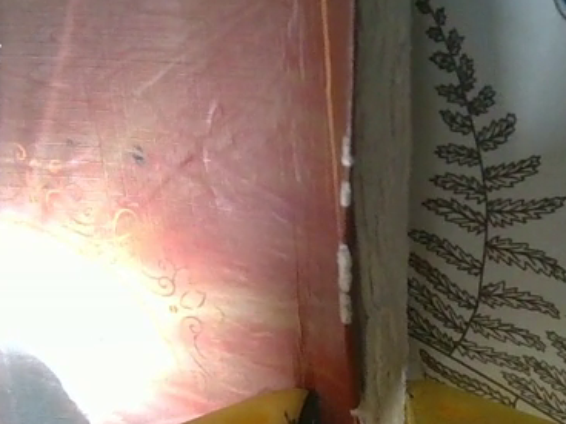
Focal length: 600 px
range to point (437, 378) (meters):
0.095
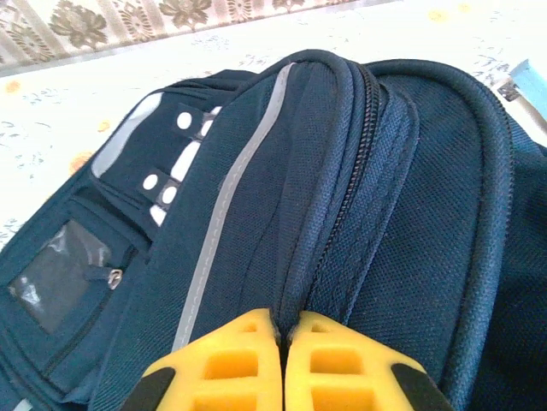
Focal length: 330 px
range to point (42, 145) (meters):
0.397
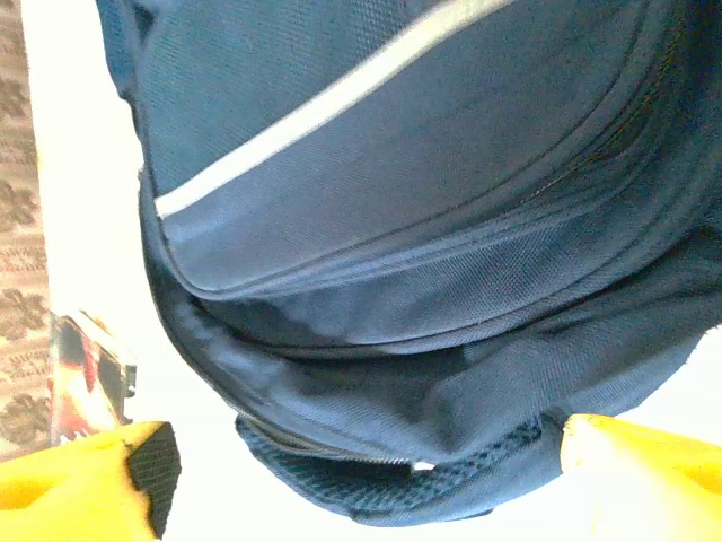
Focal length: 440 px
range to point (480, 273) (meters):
0.135
